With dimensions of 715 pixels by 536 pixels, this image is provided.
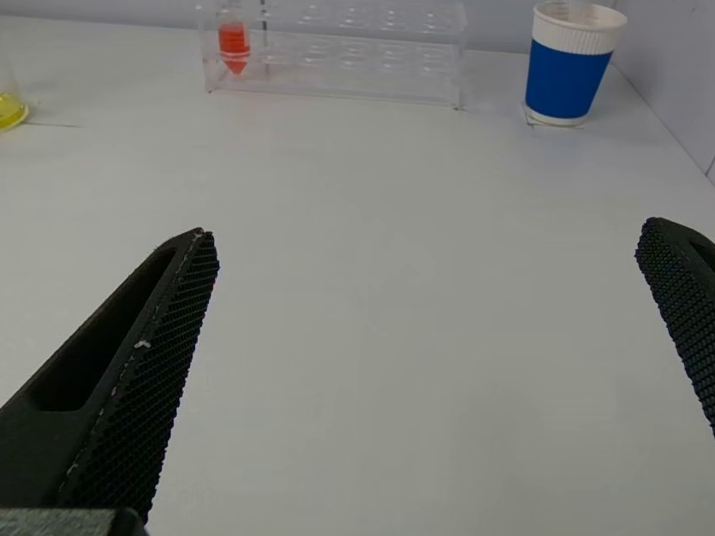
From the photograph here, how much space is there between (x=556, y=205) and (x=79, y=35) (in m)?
0.555

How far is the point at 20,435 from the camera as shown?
74 millimetres

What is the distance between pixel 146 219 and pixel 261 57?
0.790ft

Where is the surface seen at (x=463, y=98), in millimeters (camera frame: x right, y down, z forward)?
(103, -164, 533)

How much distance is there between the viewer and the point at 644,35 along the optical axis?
0.560 meters

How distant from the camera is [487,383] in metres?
0.268

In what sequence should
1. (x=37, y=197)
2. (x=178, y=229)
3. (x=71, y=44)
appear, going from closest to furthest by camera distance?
1. (x=178, y=229)
2. (x=37, y=197)
3. (x=71, y=44)

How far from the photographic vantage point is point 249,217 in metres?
0.368

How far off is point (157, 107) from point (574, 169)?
35.7 centimetres

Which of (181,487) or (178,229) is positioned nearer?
(181,487)

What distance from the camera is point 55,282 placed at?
1.031 feet

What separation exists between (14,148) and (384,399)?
0.352m

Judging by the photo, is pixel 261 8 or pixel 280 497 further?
pixel 261 8

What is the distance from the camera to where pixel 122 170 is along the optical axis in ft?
1.342

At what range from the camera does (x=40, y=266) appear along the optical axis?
32.4 centimetres

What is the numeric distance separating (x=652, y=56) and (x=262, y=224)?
0.435 metres

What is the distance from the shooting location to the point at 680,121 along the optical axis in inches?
18.92

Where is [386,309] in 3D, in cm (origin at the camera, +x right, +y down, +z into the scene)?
(1.6, 2.3, 30.6)

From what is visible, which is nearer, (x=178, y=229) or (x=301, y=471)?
(x=301, y=471)

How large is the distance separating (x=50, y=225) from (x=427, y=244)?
0.772 feet

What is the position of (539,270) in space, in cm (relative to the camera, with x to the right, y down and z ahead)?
(11.1, 0.2, 33.5)

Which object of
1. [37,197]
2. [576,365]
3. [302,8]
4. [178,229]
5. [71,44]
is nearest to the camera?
[576,365]

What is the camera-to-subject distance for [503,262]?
1.115 ft
